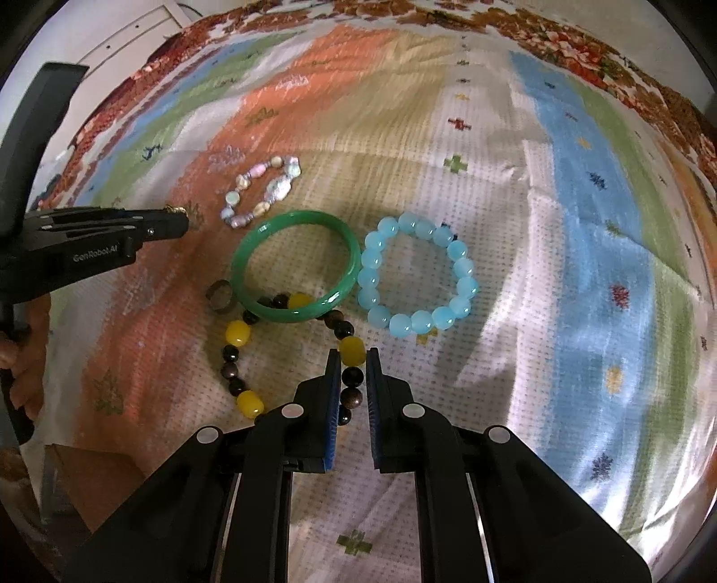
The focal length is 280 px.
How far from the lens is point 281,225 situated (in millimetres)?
166

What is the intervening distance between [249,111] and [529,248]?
0.291 m

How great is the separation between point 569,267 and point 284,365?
18.2 cm

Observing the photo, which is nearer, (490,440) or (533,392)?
(490,440)

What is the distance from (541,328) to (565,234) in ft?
0.240

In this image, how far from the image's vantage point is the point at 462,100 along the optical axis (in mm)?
205

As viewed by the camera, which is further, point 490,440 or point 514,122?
point 514,122

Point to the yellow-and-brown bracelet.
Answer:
(237, 337)

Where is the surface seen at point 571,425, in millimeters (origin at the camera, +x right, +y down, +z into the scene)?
(120, 74, 107)

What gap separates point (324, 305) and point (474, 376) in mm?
84

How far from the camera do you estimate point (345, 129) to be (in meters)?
0.196

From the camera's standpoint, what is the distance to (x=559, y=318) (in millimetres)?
130

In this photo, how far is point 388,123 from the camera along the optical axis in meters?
0.195

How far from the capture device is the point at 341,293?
14.1 centimetres

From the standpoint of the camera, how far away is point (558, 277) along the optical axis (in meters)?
0.137

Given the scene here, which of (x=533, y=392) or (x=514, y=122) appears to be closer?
(x=533, y=392)

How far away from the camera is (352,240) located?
153mm

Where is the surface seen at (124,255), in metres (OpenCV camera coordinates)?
(-0.108, -0.018, 0.093)
